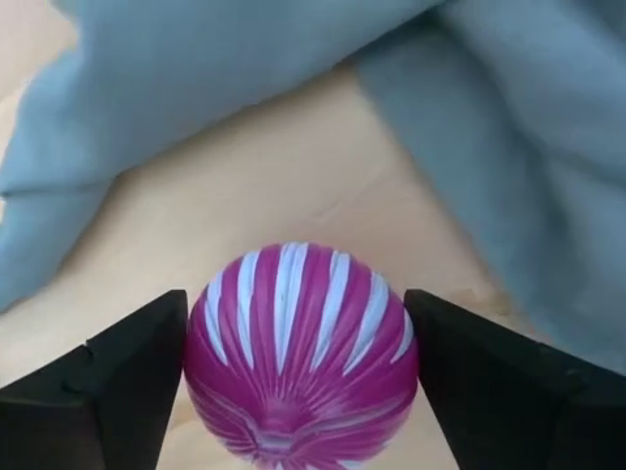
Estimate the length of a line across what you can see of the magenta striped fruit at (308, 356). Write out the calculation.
Physical size ≈ 4.9 cm
Opposite edges: (185, 356), (416, 356)
Apparent size = 416 − 185 = 231 px
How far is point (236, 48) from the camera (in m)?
0.106
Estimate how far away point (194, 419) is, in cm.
15.5
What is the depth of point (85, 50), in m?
0.100
